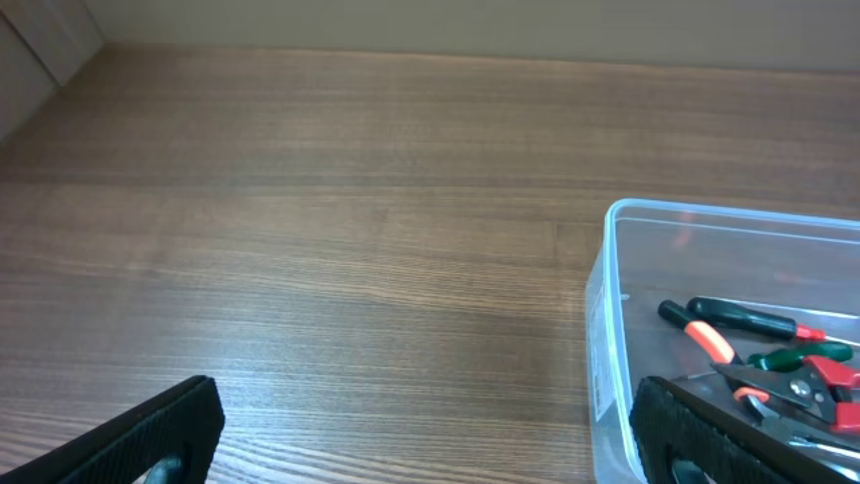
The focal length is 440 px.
By how much should the gripper move forward to bring its tips level with the black-and-red screwdriver at column 727, row 315, in cm?
=> Approximately 20.8 centimeters
Give the distance from the end effector fingertips to the container at column 769, row 261. Report lengths in cm.
=> Approximately 36.0 centimeters
Estimate the left/right move needed to align the gripper with the black-and-red screwdriver at column 727, row 315. Report lengths in cm.
=> 23.1 centimeters right
